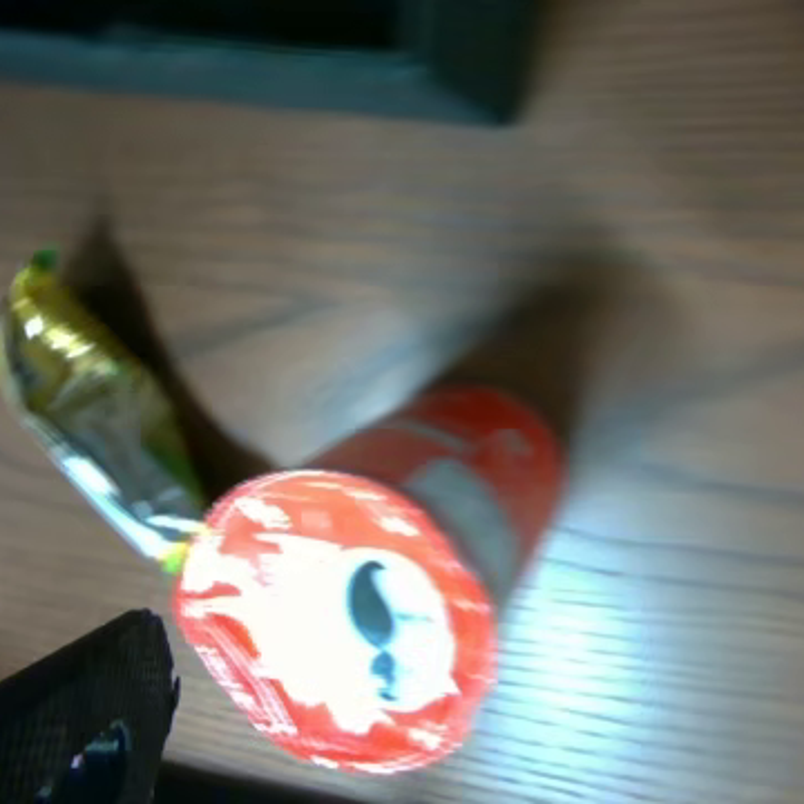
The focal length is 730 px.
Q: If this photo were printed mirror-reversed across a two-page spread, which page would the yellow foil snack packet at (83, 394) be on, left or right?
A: right
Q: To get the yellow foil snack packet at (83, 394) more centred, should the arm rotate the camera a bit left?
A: yes
